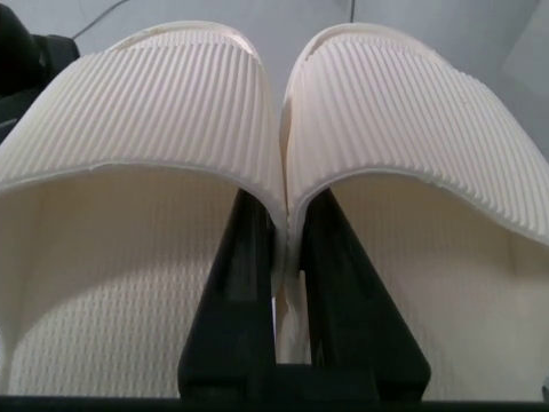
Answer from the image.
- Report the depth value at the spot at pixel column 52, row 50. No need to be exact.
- 42 centimeters
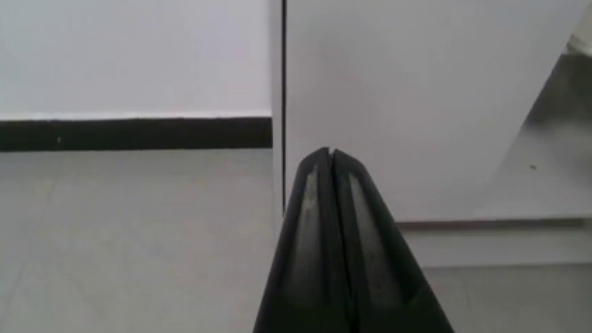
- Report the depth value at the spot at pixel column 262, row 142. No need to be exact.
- 86 centimeters
